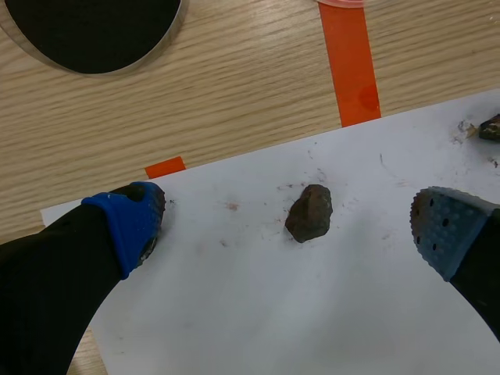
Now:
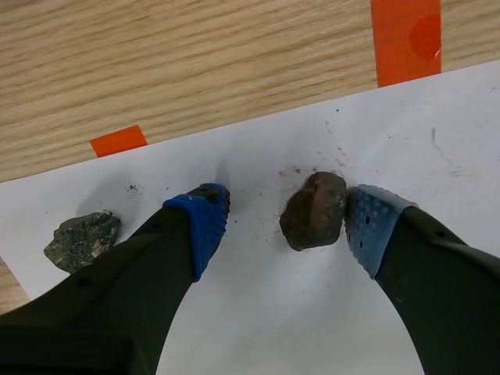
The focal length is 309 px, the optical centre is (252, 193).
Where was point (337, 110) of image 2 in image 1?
[316, 143]
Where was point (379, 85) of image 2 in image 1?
[342, 126]
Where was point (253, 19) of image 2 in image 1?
[259, 87]
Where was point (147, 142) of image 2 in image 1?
[185, 168]
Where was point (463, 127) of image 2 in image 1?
[401, 153]
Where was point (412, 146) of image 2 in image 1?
[368, 166]
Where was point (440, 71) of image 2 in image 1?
[380, 116]
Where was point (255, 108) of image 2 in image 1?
[261, 143]
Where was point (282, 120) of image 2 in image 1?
[280, 151]
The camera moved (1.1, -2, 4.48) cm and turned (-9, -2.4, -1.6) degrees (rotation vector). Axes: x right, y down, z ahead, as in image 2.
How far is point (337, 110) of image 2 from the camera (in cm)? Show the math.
Match in image 1: (316, 143)
Lens distortion: small
Without the rotation = (316, 143) rotated by (9, 2.4, 1.6) degrees = (335, 93)
Parallax in y = 93 - 110 = -17 px
Pixels from centre = 93 - 193 = -100 px
Depth = (focal length * move down - pixels from centre * move ahead) / parallax = (309 * (-2) - (-100) * 4.48) / (-17) = (-618 - (-448)) / (-17) = -170 / (-17) = 10.0 cm
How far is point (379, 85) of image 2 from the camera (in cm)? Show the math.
Match in image 1: (342, 126)
Lens distortion: small
Without the rotation = (342, 126) rotated by (9, 2.4, 1.6) degrees = (364, 75)
Parallax in x = 364 - 379 = -15 px
Pixels from centre = 364 - 252 = 112 px
Depth = (focal length * move right - pixels from centre * move ahead) / parallax = (309 * 1.1 - 112 * 4.48) / (-15) = (339.9 - 501.76) / (-15) = -161.86 / (-15) = 10.8 cm
